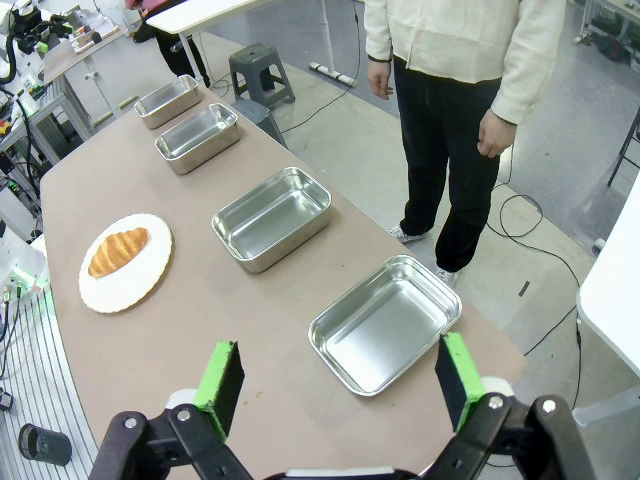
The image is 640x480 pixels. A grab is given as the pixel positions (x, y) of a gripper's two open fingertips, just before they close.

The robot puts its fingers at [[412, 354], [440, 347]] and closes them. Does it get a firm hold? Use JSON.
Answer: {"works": false, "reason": "finger_hits_object"}

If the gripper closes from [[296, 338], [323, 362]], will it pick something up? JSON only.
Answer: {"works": false, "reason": "finger_hits_object"}

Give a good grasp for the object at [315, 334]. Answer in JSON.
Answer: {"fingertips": [[416, 341], [436, 360]]}

